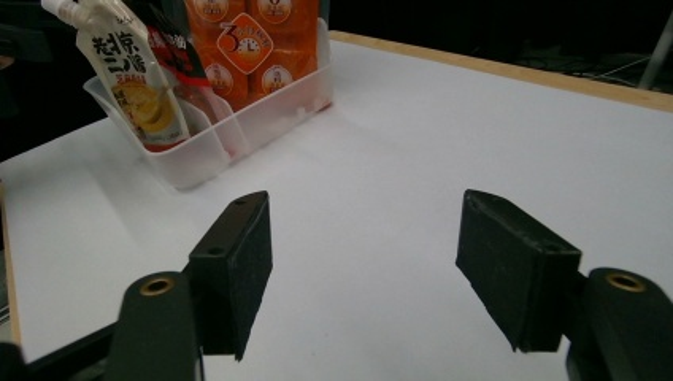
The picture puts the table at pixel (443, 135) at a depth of 33.8 centimetres.
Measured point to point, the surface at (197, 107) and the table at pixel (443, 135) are 24.8 centimetres apart.
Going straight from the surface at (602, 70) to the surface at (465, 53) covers 71.2 centimetres.
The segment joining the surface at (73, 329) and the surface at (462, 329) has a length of 25.8 centimetres.
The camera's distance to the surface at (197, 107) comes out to 34.9 centimetres.
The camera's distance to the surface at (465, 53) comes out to 158.2 centimetres.
